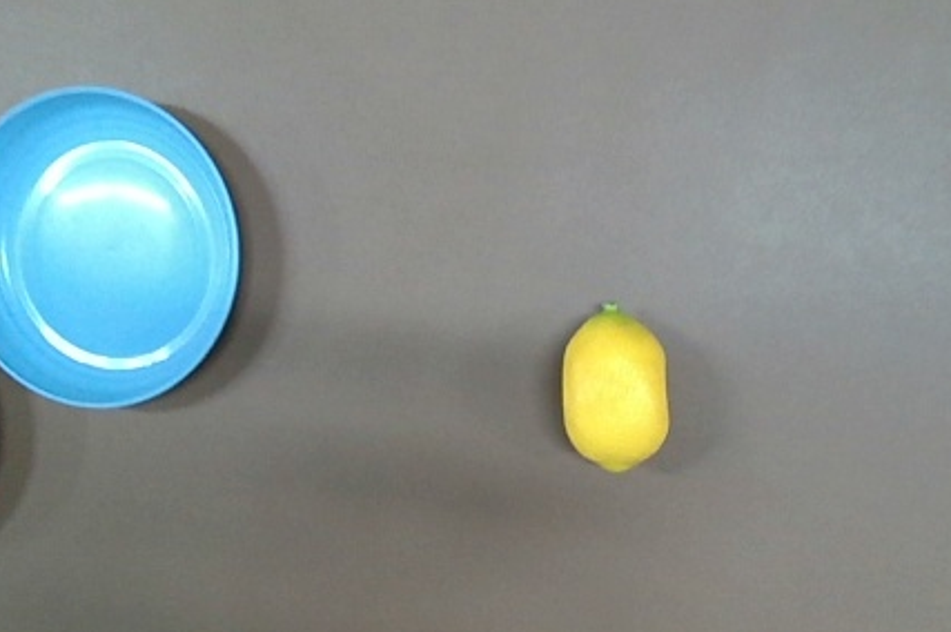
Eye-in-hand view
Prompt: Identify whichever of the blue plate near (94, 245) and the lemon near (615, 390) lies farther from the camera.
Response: The blue plate.

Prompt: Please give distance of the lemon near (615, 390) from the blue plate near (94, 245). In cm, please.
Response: 35 cm.

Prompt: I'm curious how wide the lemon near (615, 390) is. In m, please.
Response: 0.06 m.

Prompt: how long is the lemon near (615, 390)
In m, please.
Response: 0.09 m.

